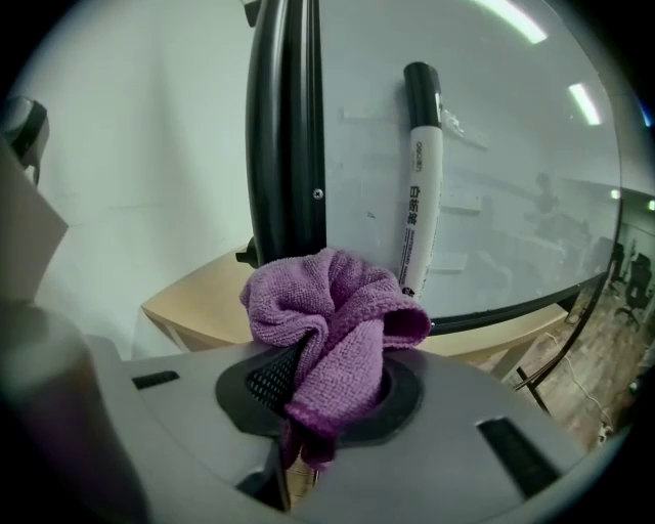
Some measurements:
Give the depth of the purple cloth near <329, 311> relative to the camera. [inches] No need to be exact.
3 in
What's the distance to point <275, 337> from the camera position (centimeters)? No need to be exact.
8 cm
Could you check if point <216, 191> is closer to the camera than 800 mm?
yes
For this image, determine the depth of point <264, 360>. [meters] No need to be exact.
0.06 m
